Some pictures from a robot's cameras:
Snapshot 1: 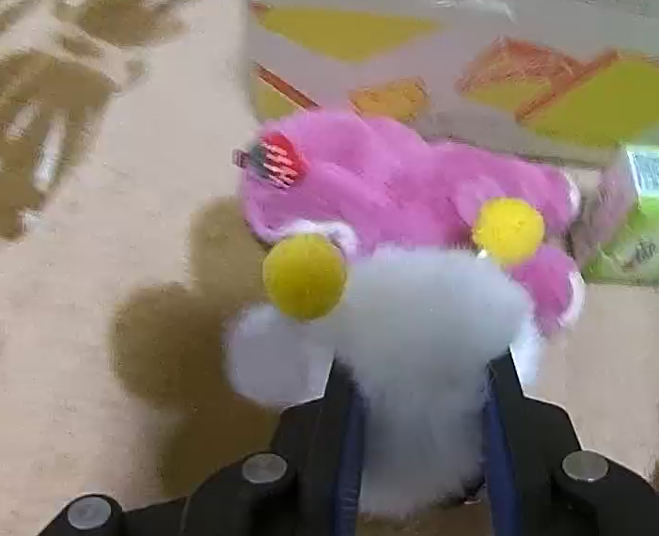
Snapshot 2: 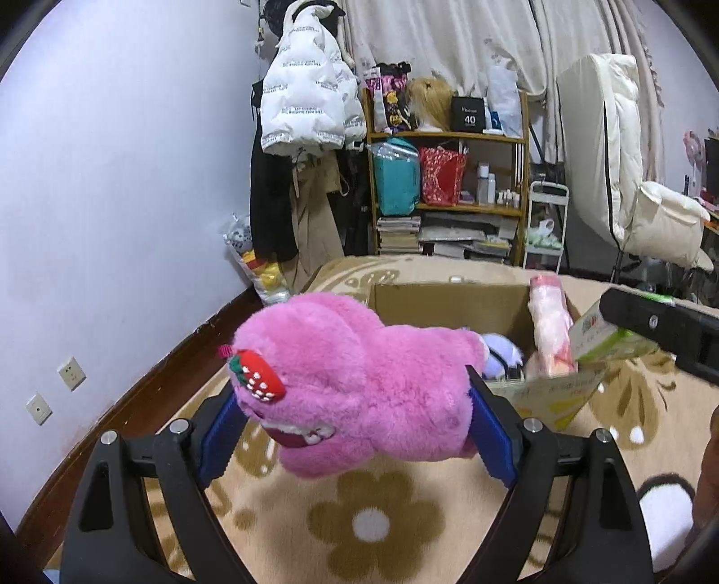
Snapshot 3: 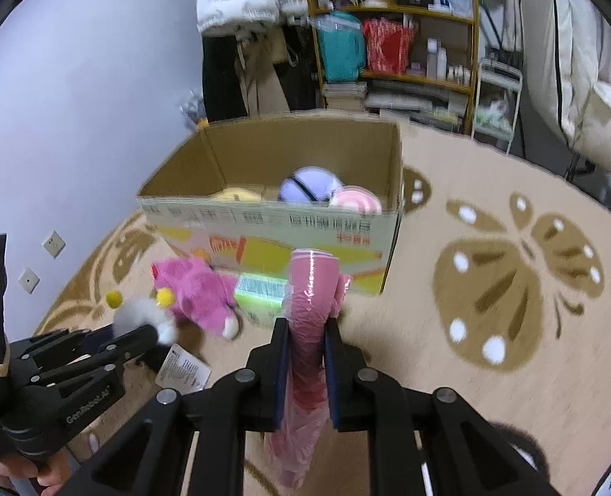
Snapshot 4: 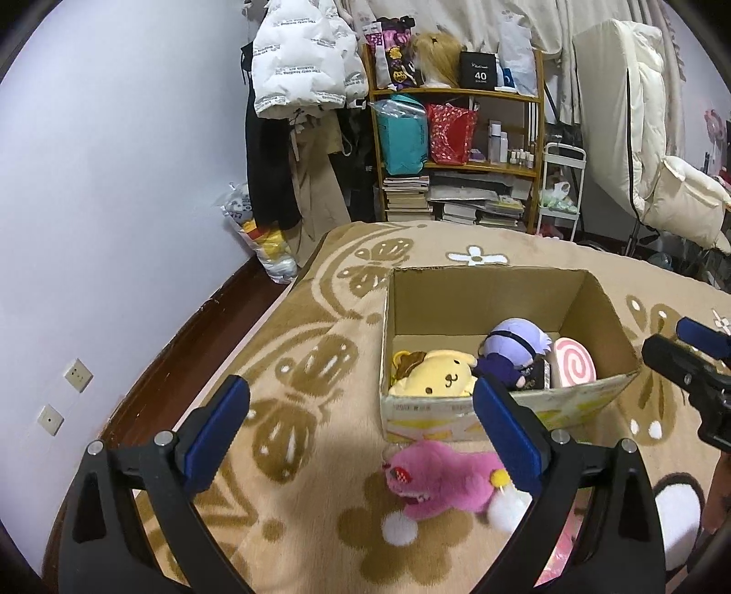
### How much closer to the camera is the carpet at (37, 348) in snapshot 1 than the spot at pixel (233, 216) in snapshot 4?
819 mm

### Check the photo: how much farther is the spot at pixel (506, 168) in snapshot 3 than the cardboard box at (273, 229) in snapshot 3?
165 mm

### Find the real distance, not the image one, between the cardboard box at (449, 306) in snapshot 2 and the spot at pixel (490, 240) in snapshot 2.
1016 mm

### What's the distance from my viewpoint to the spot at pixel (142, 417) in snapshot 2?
753 mm

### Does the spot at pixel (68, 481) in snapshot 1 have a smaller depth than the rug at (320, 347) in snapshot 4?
Yes

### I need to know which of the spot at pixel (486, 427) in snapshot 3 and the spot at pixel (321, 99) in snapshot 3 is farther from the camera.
The spot at pixel (321, 99) in snapshot 3

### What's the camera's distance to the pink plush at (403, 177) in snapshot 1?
173 mm

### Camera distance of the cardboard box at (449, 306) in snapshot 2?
318 mm

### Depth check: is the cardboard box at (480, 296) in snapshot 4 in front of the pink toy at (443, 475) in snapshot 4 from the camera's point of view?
No

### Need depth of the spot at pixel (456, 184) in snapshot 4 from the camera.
1105 mm

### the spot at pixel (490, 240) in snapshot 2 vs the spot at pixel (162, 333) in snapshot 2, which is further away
The spot at pixel (490, 240) in snapshot 2

